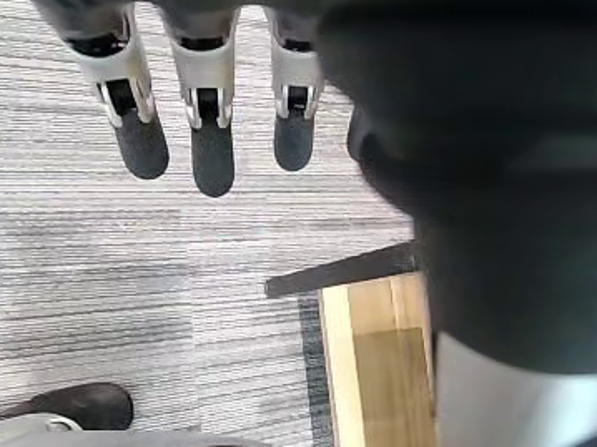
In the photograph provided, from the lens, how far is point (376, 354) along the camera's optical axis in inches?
20.11

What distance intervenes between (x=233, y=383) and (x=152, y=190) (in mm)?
233

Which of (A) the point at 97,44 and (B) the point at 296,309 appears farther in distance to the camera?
(B) the point at 296,309

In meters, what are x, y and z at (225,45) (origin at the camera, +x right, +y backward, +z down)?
(-0.021, -0.138, -0.049)

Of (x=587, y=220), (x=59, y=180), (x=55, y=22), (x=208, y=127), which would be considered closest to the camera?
(x=587, y=220)

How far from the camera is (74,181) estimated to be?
506 mm

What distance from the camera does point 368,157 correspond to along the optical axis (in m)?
0.064

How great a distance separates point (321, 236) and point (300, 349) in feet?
0.464

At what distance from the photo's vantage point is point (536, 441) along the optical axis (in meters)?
0.064

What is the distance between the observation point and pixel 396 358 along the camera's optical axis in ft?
1.693

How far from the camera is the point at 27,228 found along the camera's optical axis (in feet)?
1.571

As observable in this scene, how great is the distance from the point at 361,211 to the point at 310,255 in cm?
9.6

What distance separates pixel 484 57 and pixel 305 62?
0.101 metres

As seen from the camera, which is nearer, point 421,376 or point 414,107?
point 414,107

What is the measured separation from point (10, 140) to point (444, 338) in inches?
20.97

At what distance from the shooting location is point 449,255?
0.060 meters

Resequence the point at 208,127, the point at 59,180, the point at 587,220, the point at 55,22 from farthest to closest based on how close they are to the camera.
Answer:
the point at 59,180 → the point at 208,127 → the point at 55,22 → the point at 587,220

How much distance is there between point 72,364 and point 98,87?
0.420 metres

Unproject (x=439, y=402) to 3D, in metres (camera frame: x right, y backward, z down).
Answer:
(0.020, -0.072, 0.026)

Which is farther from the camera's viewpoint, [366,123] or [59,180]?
[59,180]

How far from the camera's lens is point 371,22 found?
2.09 inches

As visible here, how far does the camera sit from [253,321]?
1.860ft

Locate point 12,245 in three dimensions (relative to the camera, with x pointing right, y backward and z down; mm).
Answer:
(-284, -470, 21)
